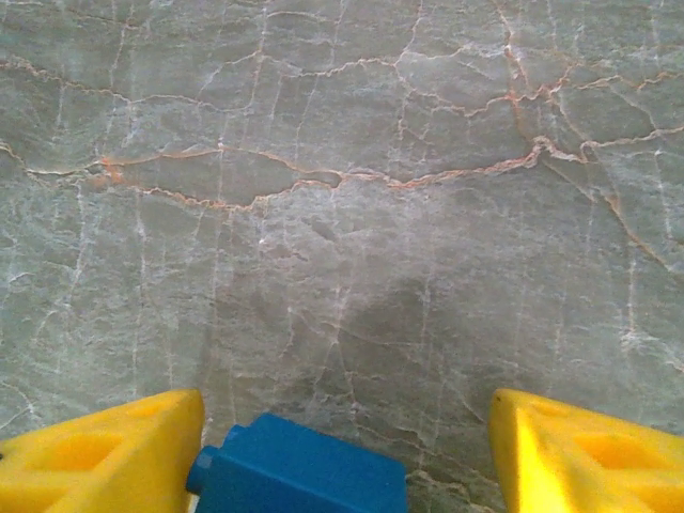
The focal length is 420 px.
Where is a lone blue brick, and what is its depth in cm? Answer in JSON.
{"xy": [299, 469], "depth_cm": 8.0}
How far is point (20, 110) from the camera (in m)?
0.131
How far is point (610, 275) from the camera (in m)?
0.105
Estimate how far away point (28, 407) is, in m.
0.117
